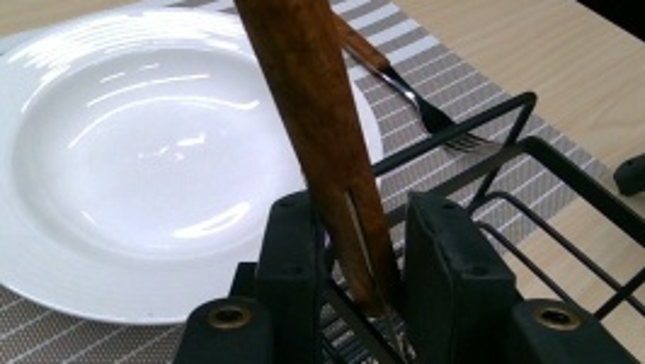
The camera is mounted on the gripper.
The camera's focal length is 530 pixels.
Q: Order point (73, 299) and point (197, 18) by distance to the camera: which is closest?
A: The nearer one is point (73, 299).
Q: Order point (90, 340) and point (141, 146) by distance to the camera: which is closest?
A: The nearer one is point (90, 340).
Q: Order point (578, 134) and point (83, 343) by distance to the camera: which is closest?
A: The nearer one is point (83, 343).
Q: depth of point (636, 57)
A: Roughly 0.426m from the viewpoint.
